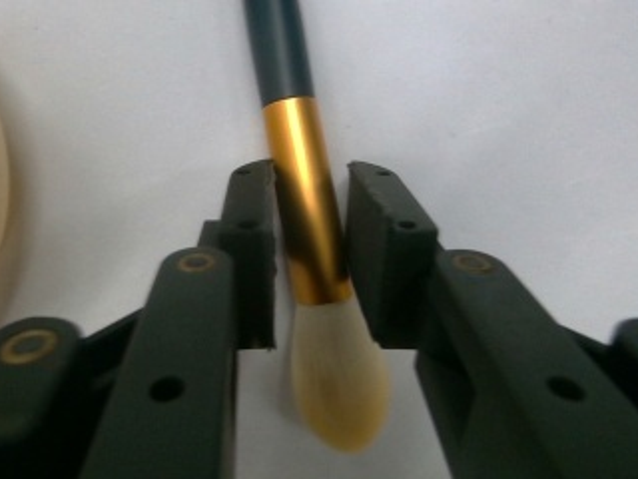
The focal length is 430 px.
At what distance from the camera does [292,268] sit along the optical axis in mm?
99

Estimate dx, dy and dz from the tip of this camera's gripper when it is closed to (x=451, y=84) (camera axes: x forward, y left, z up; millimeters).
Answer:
(4, -37, 34)

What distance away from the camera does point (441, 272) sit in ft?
0.245

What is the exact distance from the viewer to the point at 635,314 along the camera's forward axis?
12.1 centimetres

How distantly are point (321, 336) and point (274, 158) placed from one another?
4.1 cm

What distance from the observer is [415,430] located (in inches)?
4.58

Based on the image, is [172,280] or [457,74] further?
[457,74]

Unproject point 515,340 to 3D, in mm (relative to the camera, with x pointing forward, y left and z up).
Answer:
(60, -26, -14)

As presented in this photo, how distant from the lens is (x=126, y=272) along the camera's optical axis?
0.344 feet

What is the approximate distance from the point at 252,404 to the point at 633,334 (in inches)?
3.24

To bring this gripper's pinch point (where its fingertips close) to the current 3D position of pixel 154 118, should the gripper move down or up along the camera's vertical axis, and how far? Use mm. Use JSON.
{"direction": "up", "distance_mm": 25}

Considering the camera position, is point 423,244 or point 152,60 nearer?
point 423,244

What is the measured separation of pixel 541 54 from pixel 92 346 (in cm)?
12.1

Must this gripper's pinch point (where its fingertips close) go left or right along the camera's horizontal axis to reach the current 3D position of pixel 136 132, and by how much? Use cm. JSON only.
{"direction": "left", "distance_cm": 4.1}

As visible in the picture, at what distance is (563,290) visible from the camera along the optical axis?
0.118 metres

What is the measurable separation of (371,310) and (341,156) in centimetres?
4.2

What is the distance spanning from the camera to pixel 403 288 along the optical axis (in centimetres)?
8.1

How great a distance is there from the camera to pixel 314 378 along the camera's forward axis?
98 millimetres

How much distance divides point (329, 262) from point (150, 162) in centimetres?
5.1

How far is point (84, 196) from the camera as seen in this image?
0.102 meters

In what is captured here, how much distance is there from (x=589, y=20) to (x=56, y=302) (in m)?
0.151

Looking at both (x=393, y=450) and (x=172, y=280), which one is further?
(x=393, y=450)

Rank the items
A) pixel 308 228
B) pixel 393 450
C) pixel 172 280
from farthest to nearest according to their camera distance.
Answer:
pixel 393 450 → pixel 308 228 → pixel 172 280

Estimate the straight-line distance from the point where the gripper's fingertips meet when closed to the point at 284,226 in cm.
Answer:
1.0

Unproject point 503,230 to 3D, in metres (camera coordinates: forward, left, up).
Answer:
(0.115, -0.047, 0.002)

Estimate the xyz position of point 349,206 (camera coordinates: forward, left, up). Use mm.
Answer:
(98, -7, 7)

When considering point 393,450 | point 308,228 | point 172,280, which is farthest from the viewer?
point 393,450
